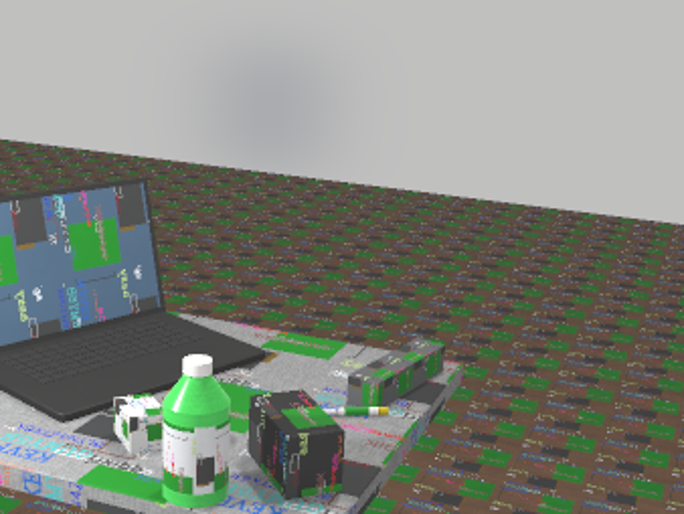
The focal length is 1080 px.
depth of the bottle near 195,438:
107 cm
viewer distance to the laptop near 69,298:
152 cm
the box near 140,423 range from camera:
119 cm
